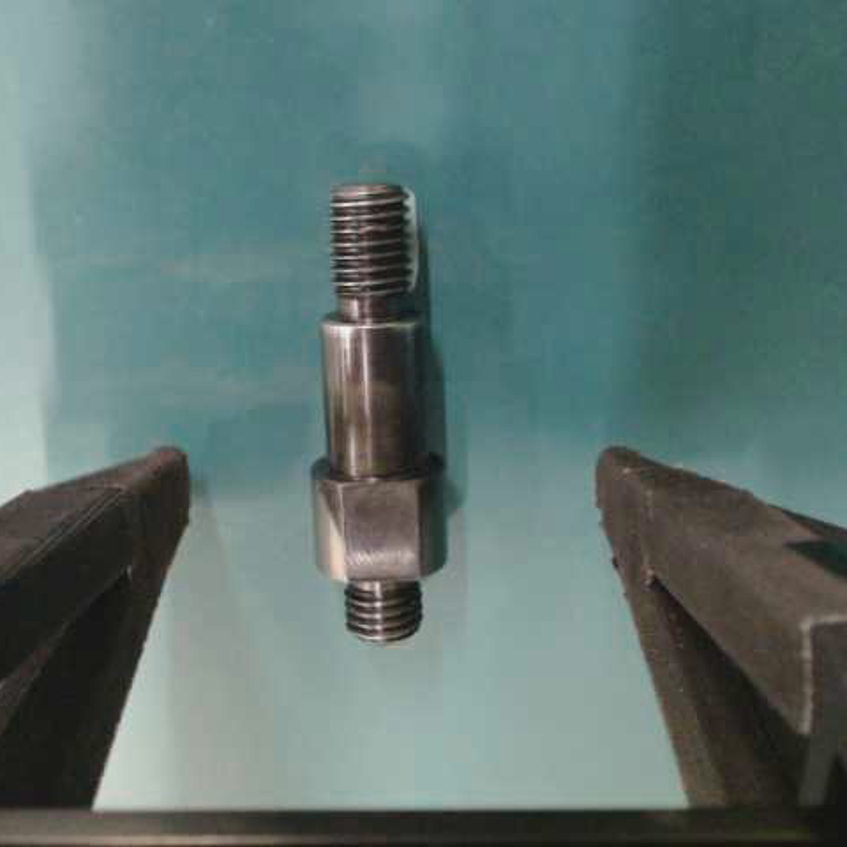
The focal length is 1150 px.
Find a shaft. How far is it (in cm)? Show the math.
Position in the image: (371, 477)
Edge pixels: (379, 184), (379, 641)
Size in pixels = 641 − 184 = 457 px
Real size ≈ 6.4 cm
Distance from the camera = focal length × real size ÷ size in pixels = 1150 × 6.4 ÷ 457 = 16.1 cm
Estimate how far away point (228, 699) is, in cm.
18.3
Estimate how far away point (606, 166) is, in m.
0.163
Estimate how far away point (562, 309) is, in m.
0.169
